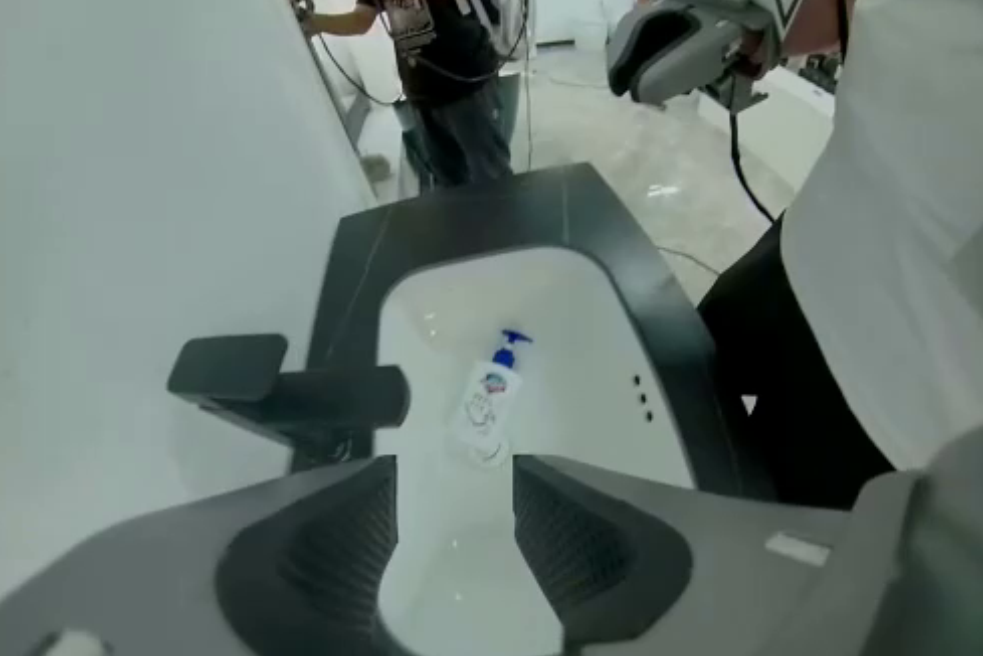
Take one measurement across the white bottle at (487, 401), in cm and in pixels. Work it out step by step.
Physical size ≈ 15.6 cm
Edge pixels: (476, 462), (498, 349)
Size in the image = √((498 - 476)² + (462 - 349)²) = 115 px
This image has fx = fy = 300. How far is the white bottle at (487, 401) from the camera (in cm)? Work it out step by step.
Depth = focal length × physical size / size in the image = 300 × 15.6 / 115 = 40.7 cm
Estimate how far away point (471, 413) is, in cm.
38.9
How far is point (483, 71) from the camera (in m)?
0.729
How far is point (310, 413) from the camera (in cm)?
18.6
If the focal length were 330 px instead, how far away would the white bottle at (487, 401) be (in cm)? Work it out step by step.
Depth = focal length × physical size / size in the image = 330 × 15.6 / 115 = 44.8 cm
